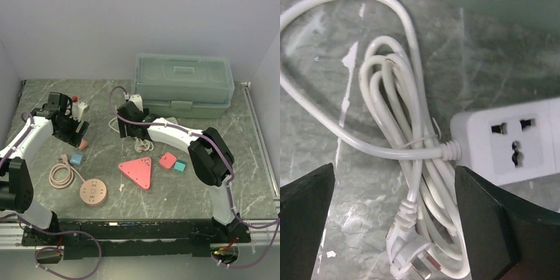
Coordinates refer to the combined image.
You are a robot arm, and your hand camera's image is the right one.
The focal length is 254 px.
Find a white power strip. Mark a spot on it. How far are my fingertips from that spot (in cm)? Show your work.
Where the fingertips would meet: at (394, 170), depth ≈ 14.9 cm
White power strip: at (555, 140), depth ≈ 16.3 cm
Ahead = object depth - fingertip depth = 16.3 - 14.9 = 1.4 cm
Right of the fingertips ≈ 10.3 cm
Down from the fingertips ≈ -1.8 cm
Total distance = √(ahead² + right² + down²) = √(1.4² + 10.3² + (-1.8)²) = 10.5 cm
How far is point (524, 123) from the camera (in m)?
0.16
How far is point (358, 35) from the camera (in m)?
0.20
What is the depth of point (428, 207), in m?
0.21
